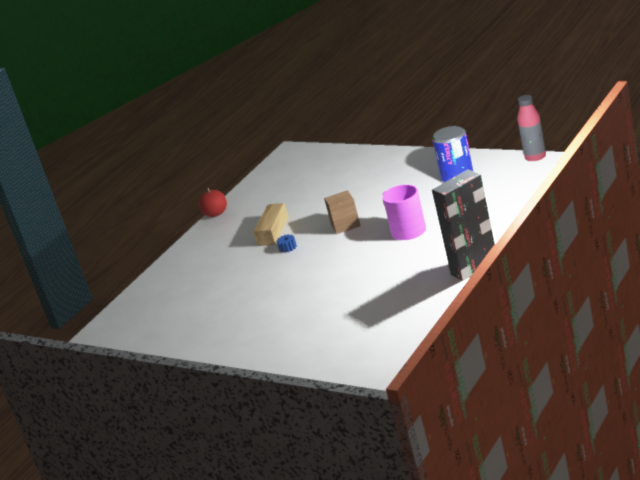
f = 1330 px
Depth of the block near (271,224) from the viewer?
Answer: approximately 2.87 m
what is distance of the box near (464,222) to the camera
Answer: approximately 2.52 m
Estimate the real-world distance between the gear near (286,243) and point (438,198).
Answer: approximately 0.44 m
More than 5 m between the camera and the gear near (286,243)? True or false?
Answer: false
Looking at this photo, what's the depth of the can near (452,152)?
Answer: approximately 2.87 m
